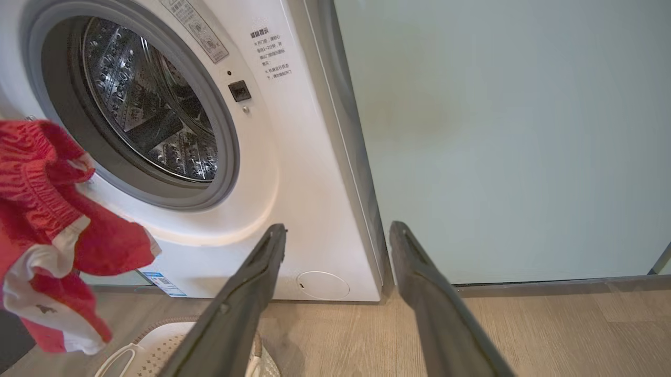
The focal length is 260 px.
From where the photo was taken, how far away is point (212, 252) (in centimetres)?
52.0

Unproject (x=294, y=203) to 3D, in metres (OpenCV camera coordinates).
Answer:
(-0.062, 0.023, 0.393)

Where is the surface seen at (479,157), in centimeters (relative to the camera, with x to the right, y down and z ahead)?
(17.5, -3.8, 30.7)

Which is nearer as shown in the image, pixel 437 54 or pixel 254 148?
pixel 437 54

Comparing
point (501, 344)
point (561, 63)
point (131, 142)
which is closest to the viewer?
point (561, 63)

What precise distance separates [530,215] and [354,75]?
306 mm

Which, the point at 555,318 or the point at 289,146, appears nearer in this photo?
the point at 289,146

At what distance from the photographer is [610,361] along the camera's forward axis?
380mm

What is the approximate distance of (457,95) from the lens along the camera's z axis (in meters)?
0.267

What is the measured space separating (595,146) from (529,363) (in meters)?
0.363

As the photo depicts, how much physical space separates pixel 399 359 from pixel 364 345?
7.0 cm

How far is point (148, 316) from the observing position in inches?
28.17

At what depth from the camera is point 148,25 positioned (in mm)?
278

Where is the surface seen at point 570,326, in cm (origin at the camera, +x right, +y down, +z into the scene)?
(41.9, 24.3, 43.6)

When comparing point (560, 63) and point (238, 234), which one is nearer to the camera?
point (560, 63)

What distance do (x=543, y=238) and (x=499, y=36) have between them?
30.0cm

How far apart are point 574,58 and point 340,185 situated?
27.9 centimetres

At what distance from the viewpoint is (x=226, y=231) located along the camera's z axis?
490mm

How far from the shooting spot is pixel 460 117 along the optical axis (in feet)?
0.923

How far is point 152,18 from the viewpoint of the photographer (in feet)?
0.896

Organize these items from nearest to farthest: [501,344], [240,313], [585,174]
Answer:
1. [240,313]
2. [585,174]
3. [501,344]

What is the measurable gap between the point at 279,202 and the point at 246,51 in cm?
21.3

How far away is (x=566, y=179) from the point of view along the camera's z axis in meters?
0.309
